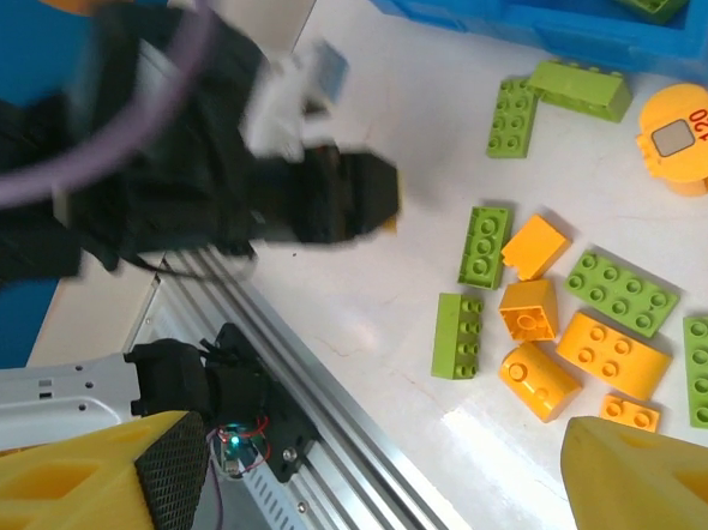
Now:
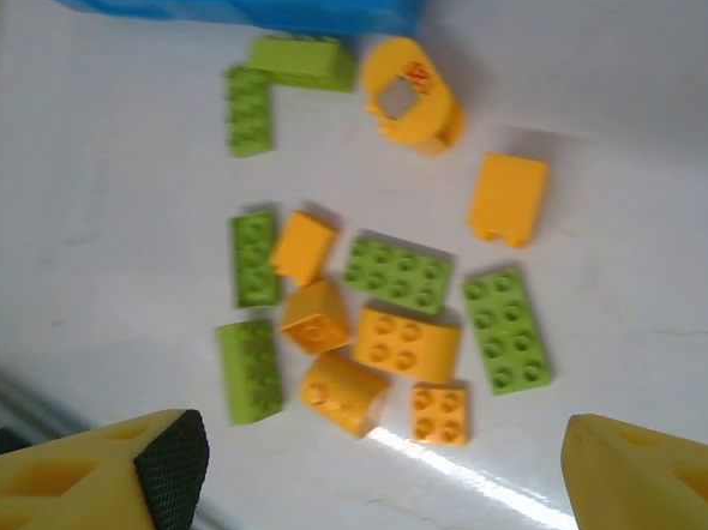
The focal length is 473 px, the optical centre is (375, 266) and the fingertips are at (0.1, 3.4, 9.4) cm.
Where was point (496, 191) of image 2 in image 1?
out of view
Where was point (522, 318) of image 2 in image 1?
out of view
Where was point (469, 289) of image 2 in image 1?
[694, 324]
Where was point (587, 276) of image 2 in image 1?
out of view
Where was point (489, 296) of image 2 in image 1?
out of view
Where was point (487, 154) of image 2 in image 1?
out of view
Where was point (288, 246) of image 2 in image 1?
[520, 242]
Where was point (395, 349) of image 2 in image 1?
[603, 356]
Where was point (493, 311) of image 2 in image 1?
out of view
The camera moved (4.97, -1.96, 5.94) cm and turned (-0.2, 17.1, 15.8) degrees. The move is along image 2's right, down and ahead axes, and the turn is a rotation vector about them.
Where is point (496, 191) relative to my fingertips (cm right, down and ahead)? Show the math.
Same point in image 1: out of view, so can't triangulate
Estimated depth: about 23.3 cm
Right of the camera = (x - centre x) * depth / focal length = (496 - 375) * 23.3 / 473 = 6.0 cm
Down from the camera = (y - centre y) * depth / focal length = (191 - 266) * 23.3 / 473 = -3.7 cm
From the fingertips = (right, down, depth) - fingertips = (6.0, -3.7, 23.3) - (0.1, 3.4, 9.4) = (5.9, -7.1, 13.9) cm
Is that point where the fingertips would close? no
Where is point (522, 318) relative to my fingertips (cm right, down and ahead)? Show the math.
Same point in image 1: out of view, so can't triangulate
Estimated depth: about 24.9 cm
Right of the camera = (x - centre x) * depth / focal length = (522 - 375) * 24.9 / 473 = 7.7 cm
Down from the camera = (y - centre y) * depth / focal length = (318 - 266) * 24.9 / 473 = 2.7 cm
From the fingertips = (right, down, depth) - fingertips = (7.7, 2.7, 24.9) - (0.1, 3.4, 9.4) = (7.6, -0.7, 15.5) cm
Is that point where the fingertips would close? no
